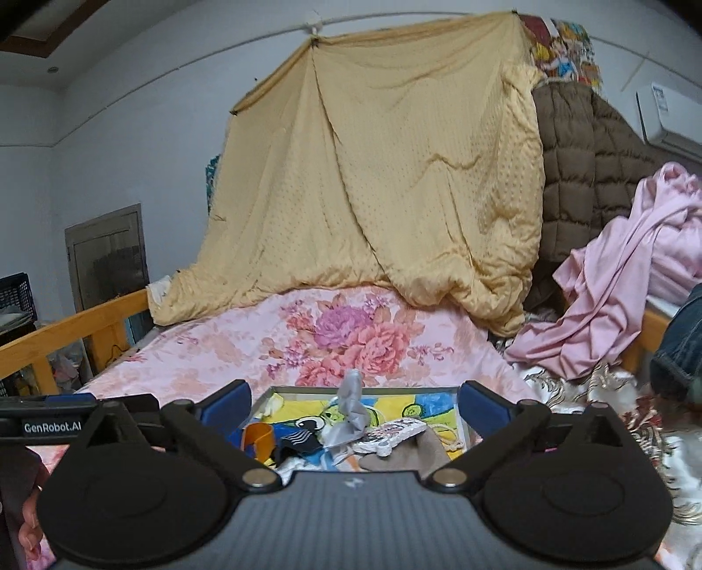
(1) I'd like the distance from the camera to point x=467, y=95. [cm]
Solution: Looks like 92.0cm.
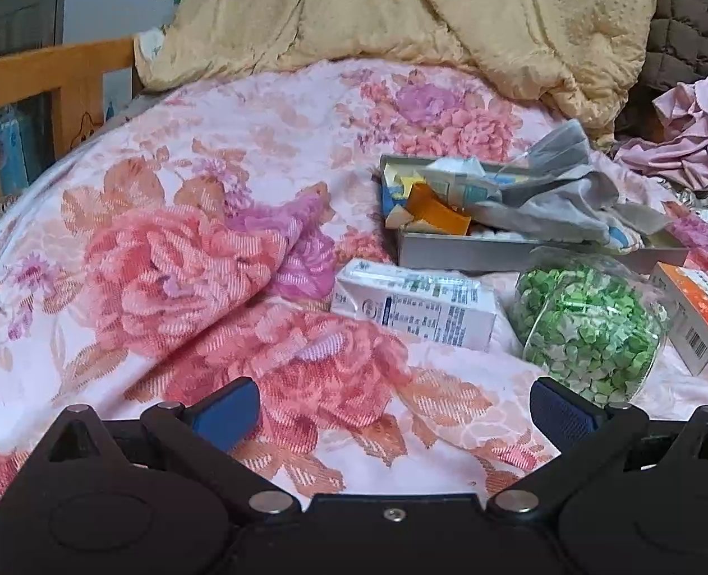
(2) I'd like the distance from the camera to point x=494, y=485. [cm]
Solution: Looks like 17.3cm.
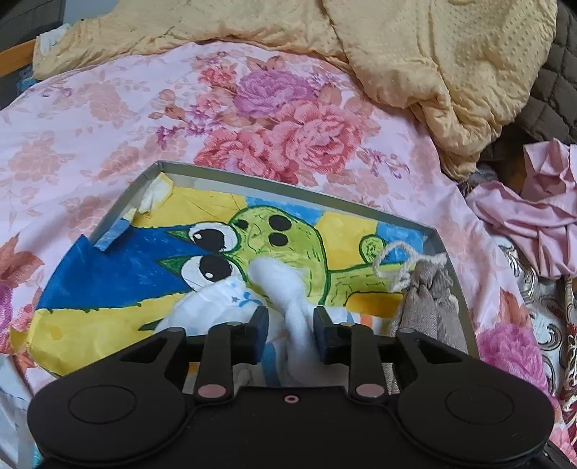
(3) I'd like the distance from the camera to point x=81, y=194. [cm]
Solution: Looks like 21.2cm.
